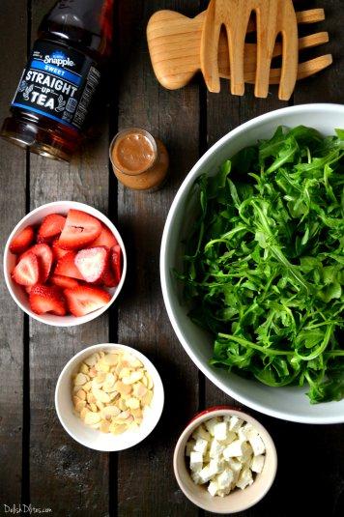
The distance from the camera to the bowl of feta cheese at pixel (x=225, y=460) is 91.0 cm.
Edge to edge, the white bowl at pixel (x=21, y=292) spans 12.1 cm.
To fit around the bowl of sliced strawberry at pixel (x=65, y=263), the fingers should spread 12.2 cm.
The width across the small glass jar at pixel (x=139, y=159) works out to 5.5 cm.
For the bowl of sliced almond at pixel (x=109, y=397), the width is 10.7 cm.
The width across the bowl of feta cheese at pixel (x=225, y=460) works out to 10.0 cm.
